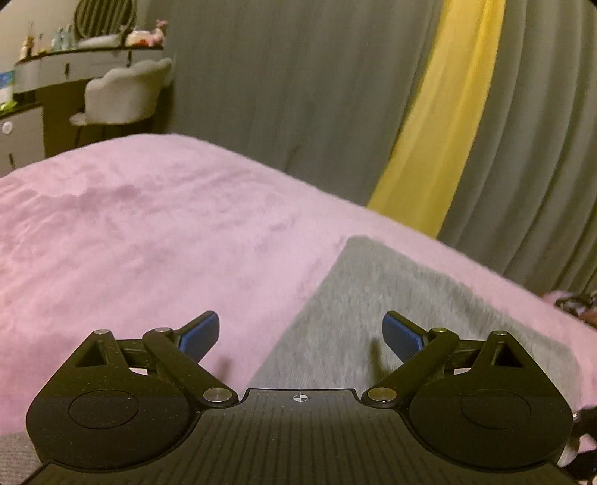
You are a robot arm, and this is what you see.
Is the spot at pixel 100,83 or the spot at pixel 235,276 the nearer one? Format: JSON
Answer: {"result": "spot at pixel 235,276"}
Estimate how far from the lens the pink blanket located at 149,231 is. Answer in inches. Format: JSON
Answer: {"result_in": 12}
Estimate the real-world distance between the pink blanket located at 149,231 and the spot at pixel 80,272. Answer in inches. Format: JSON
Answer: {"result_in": 4}
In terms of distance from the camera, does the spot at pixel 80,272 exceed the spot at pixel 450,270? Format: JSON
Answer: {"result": false}
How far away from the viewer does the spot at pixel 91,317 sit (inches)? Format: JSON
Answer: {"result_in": 7}
